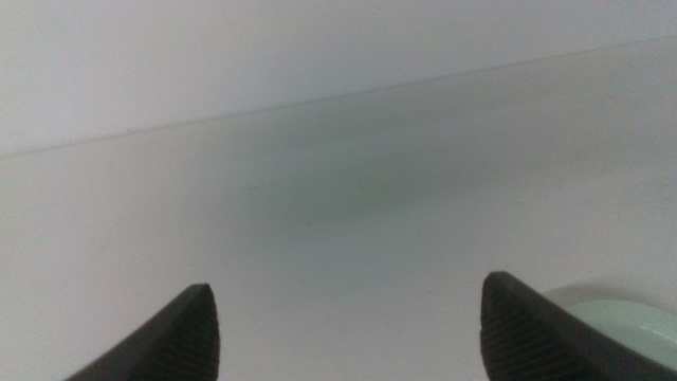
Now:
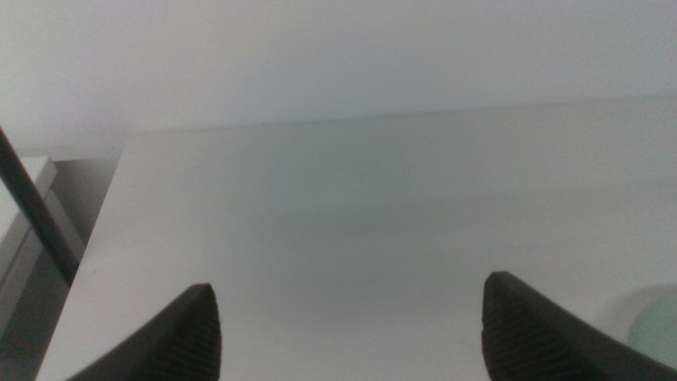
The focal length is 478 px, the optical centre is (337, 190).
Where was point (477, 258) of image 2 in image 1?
[373, 278]
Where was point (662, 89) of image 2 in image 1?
[549, 54]
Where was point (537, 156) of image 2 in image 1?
[430, 144]
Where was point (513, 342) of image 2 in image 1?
on the gripper
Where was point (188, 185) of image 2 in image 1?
[40, 224]
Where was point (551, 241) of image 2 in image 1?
[446, 247]
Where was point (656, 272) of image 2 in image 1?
[546, 268]
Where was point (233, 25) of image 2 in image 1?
[64, 25]
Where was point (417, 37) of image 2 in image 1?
[292, 23]
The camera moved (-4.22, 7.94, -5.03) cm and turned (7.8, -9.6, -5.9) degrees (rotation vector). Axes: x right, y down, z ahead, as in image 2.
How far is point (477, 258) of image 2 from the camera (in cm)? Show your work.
Same point in image 1: (373, 278)
Lens distortion: small
Without the rotation = (373, 278) rotated by (-7.8, 9.6, 5.9) degrees = (445, 359)
Shift in y = 359 - 258 = 101 px
Pixels from centre = 359 - 190 = 169 px
Depth = (focal length * move down - pixels from centre * move ahead) / shift = (478 * 7.94 - 169 * (-5.03)) / 101 = (3795.32 - (-850.07)) / 101 = 4645.39 / 101 = 46.0 cm
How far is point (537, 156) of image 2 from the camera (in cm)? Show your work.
Same point in image 1: (430, 144)
Lens distortion: small
Without the rotation = (430, 144) rotated by (-7.8, 9.6, 5.9) degrees = (517, 223)
Shift in y = 223 - 156 = 67 px
Pixels from centre = 223 - 190 = 33 px
Depth = (focal length * move down - pixels from centre * move ahead) / shift = (478 * 7.94 - 33 * (-5.03)) / 67 = (3795.32 - (-165.99)) / 67 = 3961.31 / 67 = 59.1 cm
